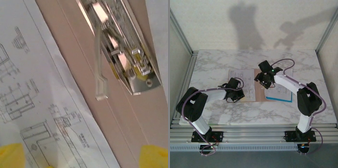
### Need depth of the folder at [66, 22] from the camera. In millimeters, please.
179

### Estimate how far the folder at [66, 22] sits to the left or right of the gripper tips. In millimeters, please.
left 15

